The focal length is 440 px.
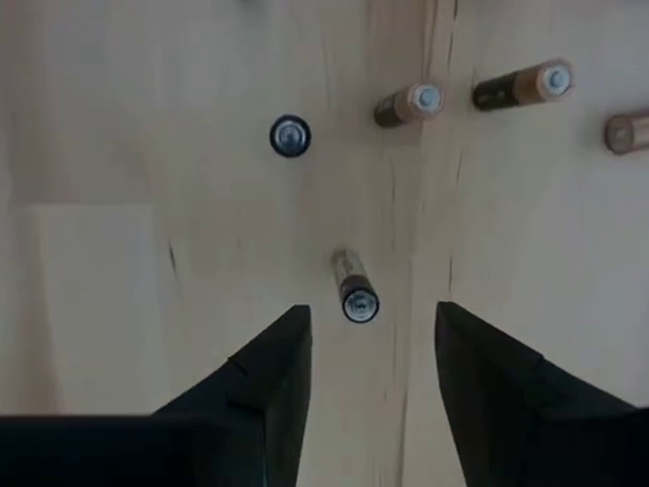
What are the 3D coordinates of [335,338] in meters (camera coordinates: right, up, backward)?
(0.004, -0.035, -0.163)

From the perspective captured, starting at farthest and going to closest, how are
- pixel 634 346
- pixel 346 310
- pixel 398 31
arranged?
pixel 634 346
pixel 398 31
pixel 346 310

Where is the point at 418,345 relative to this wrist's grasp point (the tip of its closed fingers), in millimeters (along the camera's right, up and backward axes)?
(25, -19, -56)

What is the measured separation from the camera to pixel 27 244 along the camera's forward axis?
5.87 inches

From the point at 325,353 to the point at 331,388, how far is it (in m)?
0.01

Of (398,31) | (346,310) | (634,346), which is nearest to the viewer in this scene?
(346,310)

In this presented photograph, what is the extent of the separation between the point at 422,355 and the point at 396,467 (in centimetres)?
5.0

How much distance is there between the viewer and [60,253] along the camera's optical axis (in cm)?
15.0

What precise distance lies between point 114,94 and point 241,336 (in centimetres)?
9.2

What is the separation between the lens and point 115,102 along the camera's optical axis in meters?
0.14

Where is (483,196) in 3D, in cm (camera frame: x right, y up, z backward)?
(5.6, 1.6, -15.5)

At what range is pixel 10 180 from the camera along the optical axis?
0.474 feet

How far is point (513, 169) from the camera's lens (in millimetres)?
154

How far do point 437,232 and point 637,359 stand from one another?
0.10 metres

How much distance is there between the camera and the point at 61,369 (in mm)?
159

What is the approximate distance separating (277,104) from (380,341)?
9.2 cm

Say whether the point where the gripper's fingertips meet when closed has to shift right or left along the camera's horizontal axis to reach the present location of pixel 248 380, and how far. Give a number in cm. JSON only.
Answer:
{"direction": "left", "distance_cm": 2.2}

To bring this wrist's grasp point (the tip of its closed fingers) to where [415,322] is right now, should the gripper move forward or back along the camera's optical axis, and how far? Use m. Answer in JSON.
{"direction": "forward", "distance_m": 0.054}

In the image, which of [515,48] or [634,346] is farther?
[634,346]

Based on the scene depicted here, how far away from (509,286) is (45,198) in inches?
6.53

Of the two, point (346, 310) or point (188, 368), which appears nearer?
point (346, 310)

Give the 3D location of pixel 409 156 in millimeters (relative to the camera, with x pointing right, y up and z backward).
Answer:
(29, 30, -151)

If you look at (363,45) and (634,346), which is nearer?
(363,45)

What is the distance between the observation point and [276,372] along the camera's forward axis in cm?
6.9

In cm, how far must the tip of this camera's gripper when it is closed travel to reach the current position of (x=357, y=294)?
0.9

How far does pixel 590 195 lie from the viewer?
0.16m

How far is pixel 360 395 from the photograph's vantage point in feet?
0.55
